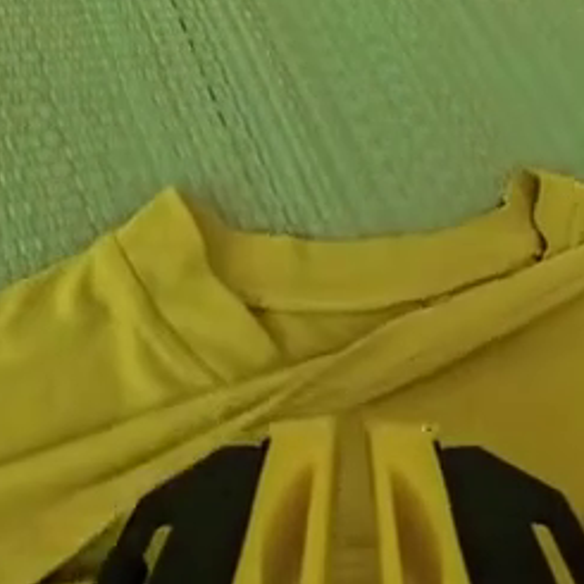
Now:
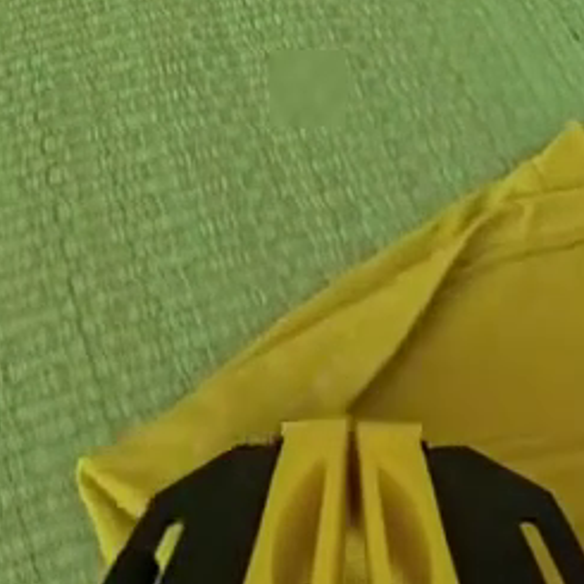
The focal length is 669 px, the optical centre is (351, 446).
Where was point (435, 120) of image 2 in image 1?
[18, 186]
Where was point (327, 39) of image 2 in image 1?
out of view
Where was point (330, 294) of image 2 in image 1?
out of view
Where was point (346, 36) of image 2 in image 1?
out of view
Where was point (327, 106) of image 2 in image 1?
out of view
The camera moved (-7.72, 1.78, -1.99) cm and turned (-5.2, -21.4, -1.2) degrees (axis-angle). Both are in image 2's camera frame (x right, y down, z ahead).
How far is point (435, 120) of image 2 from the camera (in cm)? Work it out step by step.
Same point in image 1: (18, 186)
Lens distortion: too large to triangulate
Estimated depth ~ 28.8 cm
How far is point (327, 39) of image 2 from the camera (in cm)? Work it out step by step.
Same point in image 1: out of view, so can't triangulate
Estimated depth ~ 28.7 cm
